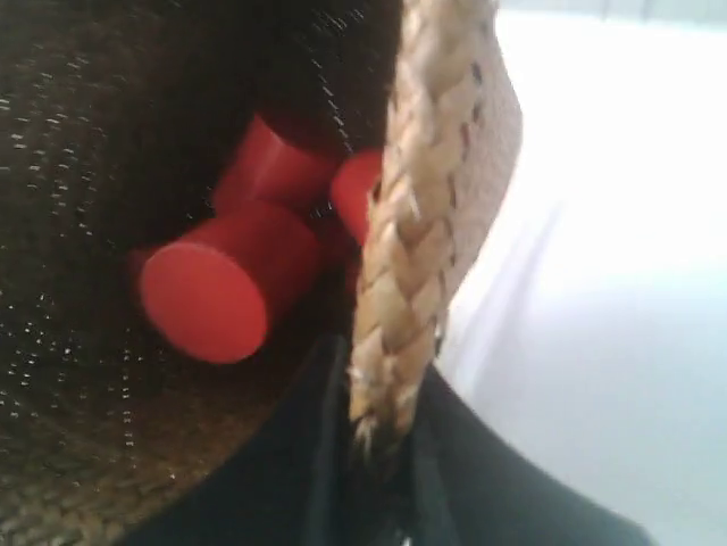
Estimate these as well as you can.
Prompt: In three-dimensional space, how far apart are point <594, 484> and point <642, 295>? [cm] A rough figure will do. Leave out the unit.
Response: 13

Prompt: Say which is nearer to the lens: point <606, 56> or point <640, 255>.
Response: point <640, 255>

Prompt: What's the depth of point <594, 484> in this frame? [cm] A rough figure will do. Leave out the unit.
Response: 32

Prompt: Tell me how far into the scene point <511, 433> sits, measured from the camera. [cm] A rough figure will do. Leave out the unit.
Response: 35

